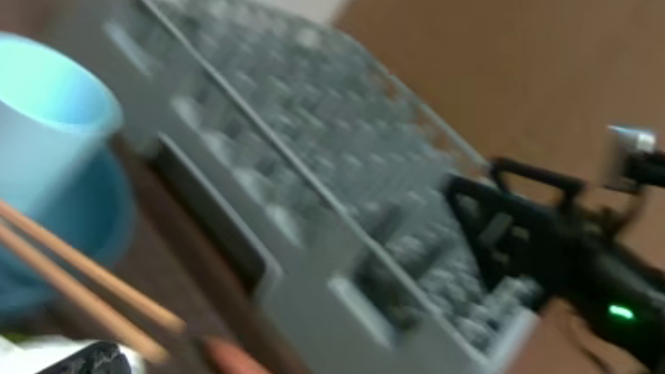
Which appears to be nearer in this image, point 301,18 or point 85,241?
point 85,241

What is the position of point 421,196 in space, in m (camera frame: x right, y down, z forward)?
(0.119, 0.013, 0.766)

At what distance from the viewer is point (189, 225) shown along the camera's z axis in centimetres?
45.6

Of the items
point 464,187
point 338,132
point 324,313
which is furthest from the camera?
point 338,132

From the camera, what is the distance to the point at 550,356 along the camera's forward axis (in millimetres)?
716

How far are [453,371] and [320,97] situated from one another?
1.518 feet

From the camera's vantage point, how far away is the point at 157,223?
438mm

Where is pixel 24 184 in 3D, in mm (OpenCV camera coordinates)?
(-164, -2, 330)

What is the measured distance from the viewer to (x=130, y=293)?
28.1cm

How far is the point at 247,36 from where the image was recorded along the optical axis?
713mm

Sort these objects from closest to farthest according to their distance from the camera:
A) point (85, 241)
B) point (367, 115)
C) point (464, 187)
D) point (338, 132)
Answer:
point (85, 241)
point (464, 187)
point (338, 132)
point (367, 115)

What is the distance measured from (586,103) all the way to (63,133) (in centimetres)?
79.0

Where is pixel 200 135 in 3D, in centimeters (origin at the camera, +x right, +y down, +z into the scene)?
(-9.9, -4.0, 45.8)

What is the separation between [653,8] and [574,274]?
655 mm

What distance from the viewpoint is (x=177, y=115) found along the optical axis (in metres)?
0.467

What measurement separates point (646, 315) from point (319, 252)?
0.713 feet

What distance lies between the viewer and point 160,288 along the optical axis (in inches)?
15.45

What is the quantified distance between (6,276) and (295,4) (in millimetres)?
773

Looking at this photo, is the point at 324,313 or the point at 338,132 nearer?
the point at 324,313

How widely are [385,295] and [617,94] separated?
0.649 metres

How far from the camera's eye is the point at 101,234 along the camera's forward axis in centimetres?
33.5

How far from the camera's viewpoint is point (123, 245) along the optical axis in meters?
0.402

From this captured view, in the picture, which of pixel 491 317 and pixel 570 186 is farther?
pixel 491 317
